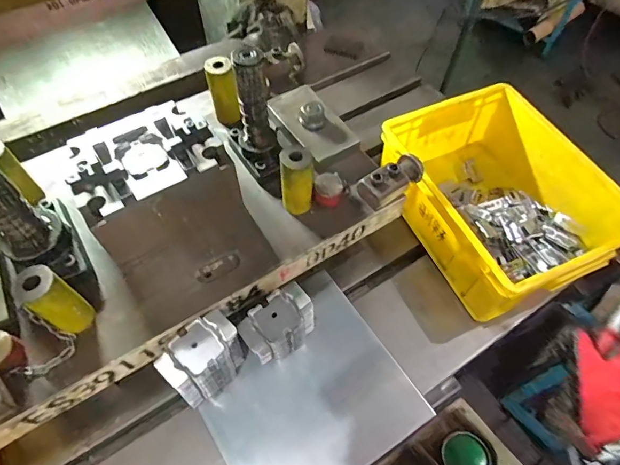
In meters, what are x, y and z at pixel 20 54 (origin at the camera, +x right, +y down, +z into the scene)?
(-0.735, -0.451, 1.057)

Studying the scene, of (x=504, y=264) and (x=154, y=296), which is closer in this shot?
(x=154, y=296)

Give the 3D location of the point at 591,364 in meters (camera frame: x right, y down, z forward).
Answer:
(0.311, 0.146, 0.446)

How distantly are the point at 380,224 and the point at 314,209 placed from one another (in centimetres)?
10.8

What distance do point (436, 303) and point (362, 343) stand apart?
5.63 inches

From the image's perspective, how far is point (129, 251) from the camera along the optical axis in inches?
20.34

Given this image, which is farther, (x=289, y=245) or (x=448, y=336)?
(x=448, y=336)

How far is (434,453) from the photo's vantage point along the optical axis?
62.3 cm

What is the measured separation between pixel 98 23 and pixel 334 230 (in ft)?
3.256

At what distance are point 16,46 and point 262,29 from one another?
0.686m

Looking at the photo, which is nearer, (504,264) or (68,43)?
(504,264)

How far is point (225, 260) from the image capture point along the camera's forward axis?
54.0 cm

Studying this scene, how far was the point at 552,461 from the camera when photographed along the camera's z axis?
132.8 cm

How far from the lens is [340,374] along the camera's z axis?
573 millimetres

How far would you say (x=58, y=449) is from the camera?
53.1 cm

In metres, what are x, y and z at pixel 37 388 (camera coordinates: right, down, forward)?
(-0.295, 0.170, 0.443)

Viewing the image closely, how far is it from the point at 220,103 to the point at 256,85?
149 mm

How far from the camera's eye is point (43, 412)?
457mm

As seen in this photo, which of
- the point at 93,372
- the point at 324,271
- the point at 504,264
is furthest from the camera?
the point at 324,271

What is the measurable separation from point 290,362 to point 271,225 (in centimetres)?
19.9

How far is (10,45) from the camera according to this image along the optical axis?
1.056 m

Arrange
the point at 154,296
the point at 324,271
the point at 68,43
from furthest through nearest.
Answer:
the point at 68,43, the point at 324,271, the point at 154,296

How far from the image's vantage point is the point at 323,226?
566 mm
